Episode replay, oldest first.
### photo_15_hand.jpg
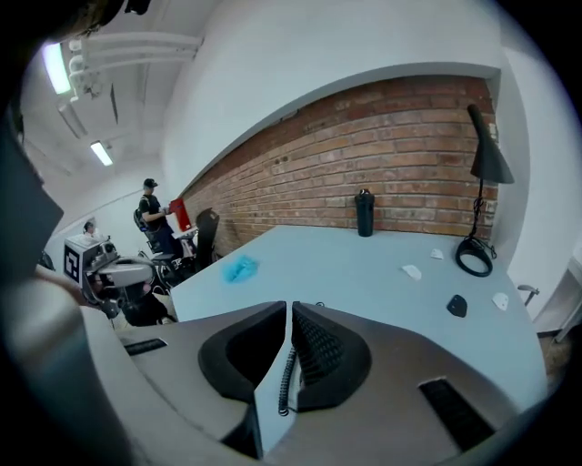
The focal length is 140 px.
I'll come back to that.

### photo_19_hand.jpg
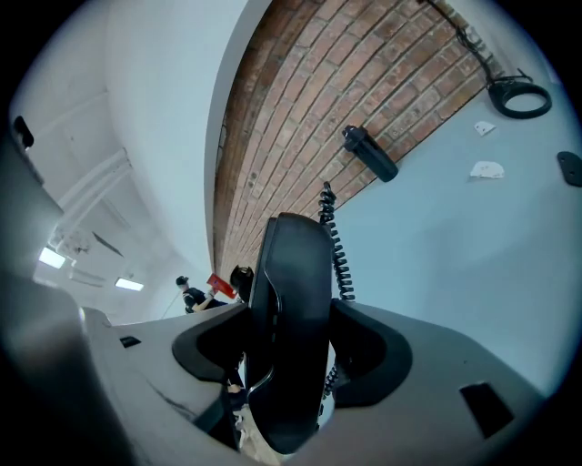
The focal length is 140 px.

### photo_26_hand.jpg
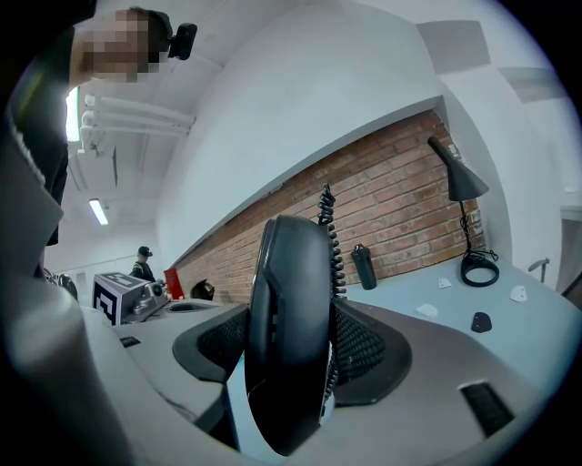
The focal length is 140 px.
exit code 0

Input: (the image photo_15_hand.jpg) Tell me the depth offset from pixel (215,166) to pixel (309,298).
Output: -0.942 metres
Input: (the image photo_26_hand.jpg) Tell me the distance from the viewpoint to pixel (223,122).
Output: 0.870 metres
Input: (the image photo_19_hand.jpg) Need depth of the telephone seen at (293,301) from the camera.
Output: 0.097 metres
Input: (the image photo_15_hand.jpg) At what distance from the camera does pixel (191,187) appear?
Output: 2.075 metres
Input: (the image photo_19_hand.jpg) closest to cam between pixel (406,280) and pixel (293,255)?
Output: Pixel (293,255)
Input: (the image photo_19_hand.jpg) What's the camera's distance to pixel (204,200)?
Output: 0.809 metres
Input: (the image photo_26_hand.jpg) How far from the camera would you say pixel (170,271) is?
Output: 1.615 metres
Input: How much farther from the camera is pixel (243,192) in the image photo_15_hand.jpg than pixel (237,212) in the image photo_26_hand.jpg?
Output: 0.198 metres
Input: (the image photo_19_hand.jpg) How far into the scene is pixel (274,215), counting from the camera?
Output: 0.852 metres
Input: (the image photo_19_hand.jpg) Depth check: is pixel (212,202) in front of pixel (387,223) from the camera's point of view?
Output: No
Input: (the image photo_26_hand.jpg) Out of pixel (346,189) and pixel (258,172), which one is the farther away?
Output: Pixel (258,172)
